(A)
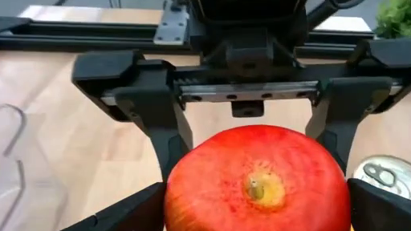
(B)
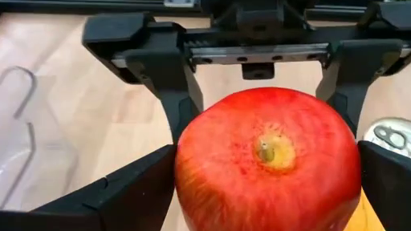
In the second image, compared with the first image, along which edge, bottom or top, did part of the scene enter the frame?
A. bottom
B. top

A.

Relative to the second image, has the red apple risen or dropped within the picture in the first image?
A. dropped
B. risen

A.

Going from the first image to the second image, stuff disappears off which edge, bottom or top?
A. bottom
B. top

B.

